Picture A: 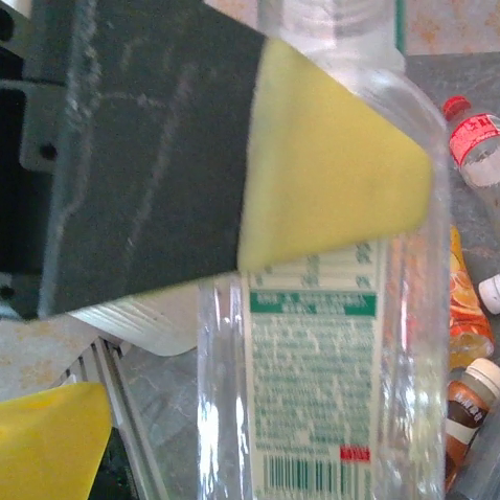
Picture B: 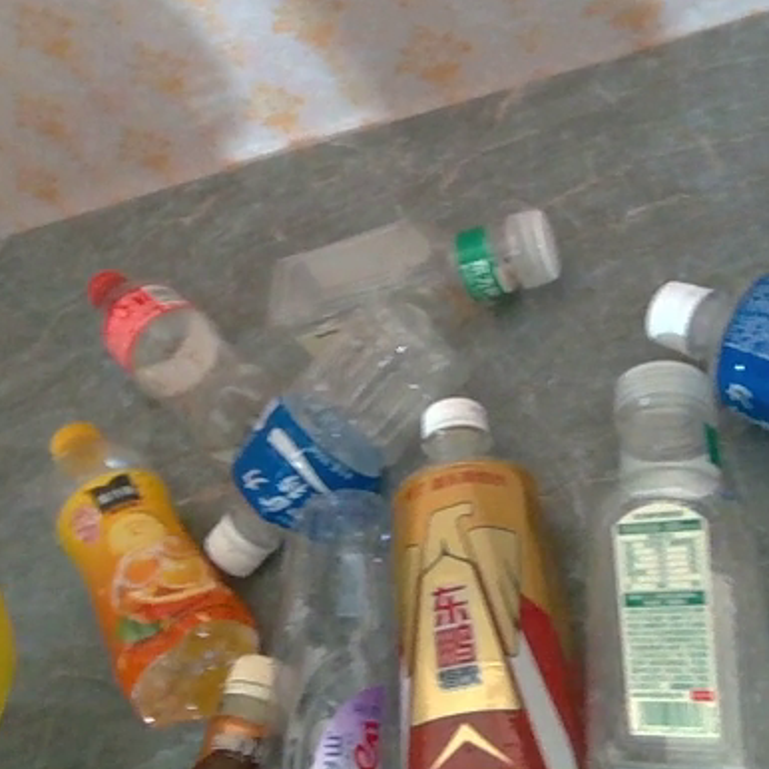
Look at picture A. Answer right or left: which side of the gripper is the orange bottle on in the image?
Right.
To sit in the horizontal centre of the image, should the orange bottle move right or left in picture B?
Right.
